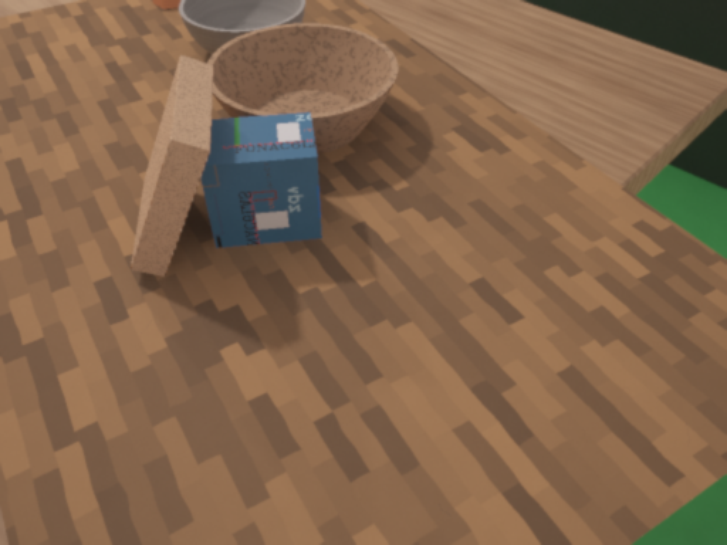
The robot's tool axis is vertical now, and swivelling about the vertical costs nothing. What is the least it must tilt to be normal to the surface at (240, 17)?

50 deg

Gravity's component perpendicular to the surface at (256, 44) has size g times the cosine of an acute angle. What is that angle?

68 deg

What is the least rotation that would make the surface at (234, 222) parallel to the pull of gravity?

0 deg

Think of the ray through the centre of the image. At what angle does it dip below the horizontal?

46 deg

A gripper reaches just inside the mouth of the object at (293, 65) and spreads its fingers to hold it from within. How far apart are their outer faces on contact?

12.2 centimetres

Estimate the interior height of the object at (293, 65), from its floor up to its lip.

4.1 centimetres

